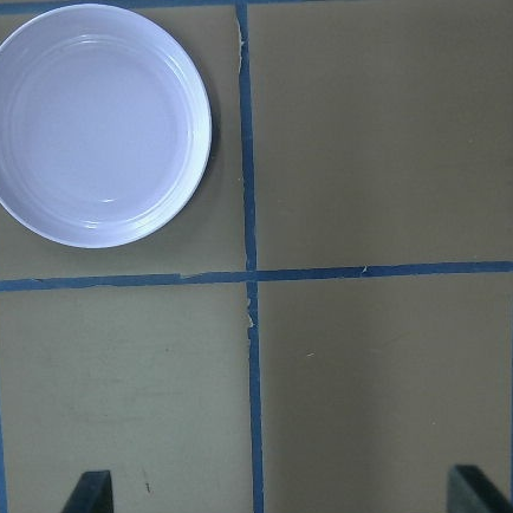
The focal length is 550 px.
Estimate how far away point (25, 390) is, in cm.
50.9
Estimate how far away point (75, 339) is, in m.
0.503
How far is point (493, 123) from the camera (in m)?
0.482
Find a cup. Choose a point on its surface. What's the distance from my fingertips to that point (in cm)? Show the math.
Where the fingertips would meet: at (276, 481), depth ≈ 16.0 cm
Cup: at (92, 124), depth ≈ 48.1 cm
Forward = object depth - fingertip depth = 48.1 - 16.0 = 32.1 cm
Right of the fingertips ≈ -13.6 cm
Down from the fingertips ≈ -19.8 cm
Distance = √(forward² + right² + down²) = √(32.1² + (-13.6)² + (-19.8)²) = 40.1 cm
